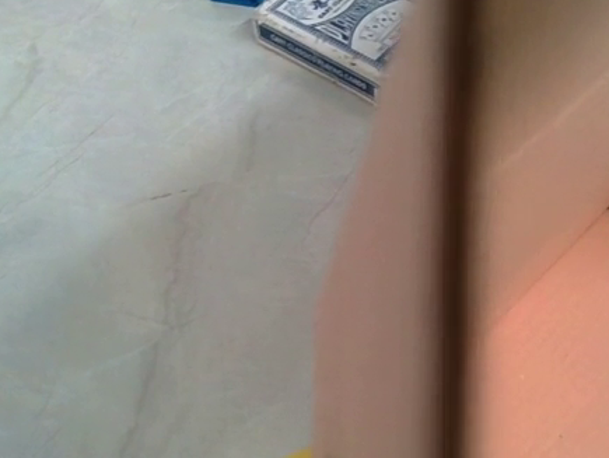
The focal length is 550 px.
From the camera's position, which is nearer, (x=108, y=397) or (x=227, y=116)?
(x=108, y=397)

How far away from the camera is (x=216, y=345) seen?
22.7cm

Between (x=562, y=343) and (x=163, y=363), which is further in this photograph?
(x=163, y=363)

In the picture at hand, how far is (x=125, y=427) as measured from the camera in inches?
8.37

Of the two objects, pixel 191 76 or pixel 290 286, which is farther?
pixel 191 76

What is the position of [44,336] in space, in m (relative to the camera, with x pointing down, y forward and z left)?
(0.046, 0.237, 0.109)

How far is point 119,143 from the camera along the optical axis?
0.289m

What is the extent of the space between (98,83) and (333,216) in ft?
0.511

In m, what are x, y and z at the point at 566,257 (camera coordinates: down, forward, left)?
(0.012, 0.222, -0.110)

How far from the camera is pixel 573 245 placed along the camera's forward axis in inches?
8.75

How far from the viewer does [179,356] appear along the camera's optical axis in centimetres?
22.6

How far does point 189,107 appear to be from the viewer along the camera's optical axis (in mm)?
299

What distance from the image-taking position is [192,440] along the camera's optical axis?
208mm

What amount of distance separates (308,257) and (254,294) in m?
0.029

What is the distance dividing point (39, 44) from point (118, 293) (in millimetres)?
176

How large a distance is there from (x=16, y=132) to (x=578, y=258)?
0.281 m

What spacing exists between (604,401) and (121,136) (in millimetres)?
252

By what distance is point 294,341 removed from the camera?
0.225 m

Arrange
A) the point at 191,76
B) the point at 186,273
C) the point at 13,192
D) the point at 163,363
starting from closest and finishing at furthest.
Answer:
the point at 163,363 → the point at 186,273 → the point at 13,192 → the point at 191,76

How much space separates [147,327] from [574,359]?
0.565 ft

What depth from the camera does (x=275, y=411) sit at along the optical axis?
21.1 cm

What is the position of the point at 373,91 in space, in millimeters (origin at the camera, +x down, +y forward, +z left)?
(-69, 282, -35)

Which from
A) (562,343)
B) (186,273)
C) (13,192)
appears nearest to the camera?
(562,343)
